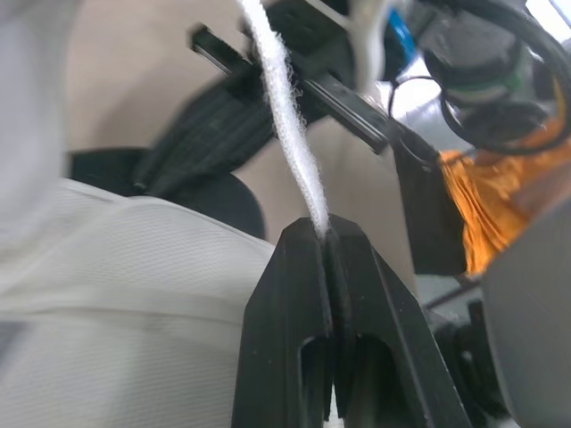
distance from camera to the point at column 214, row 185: 14.9 centimeters
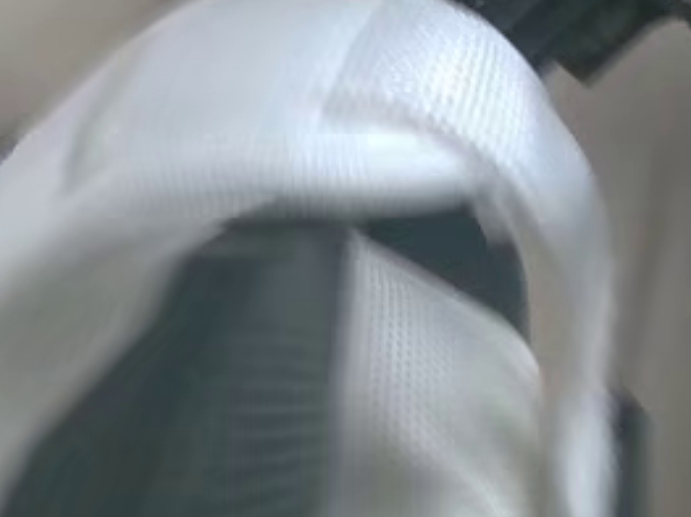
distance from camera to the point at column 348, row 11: 11.5 centimeters
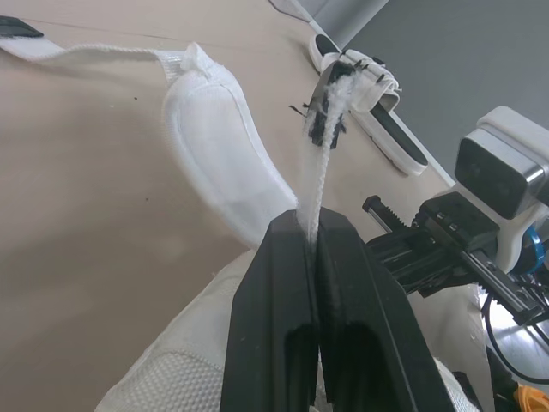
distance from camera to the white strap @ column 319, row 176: 7.3 centimeters
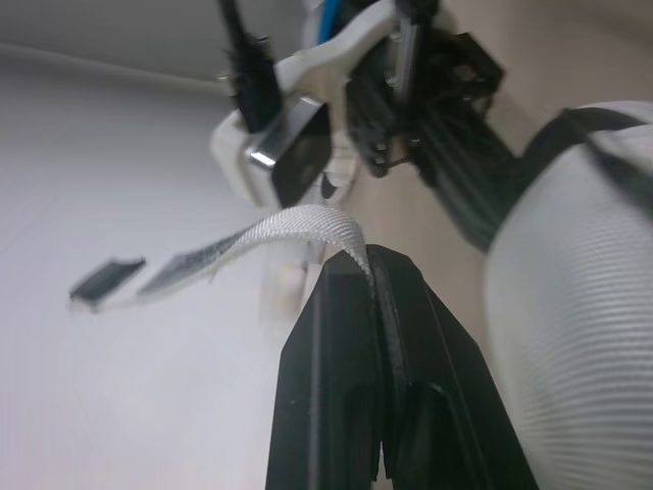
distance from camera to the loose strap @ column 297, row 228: 8.5 centimeters
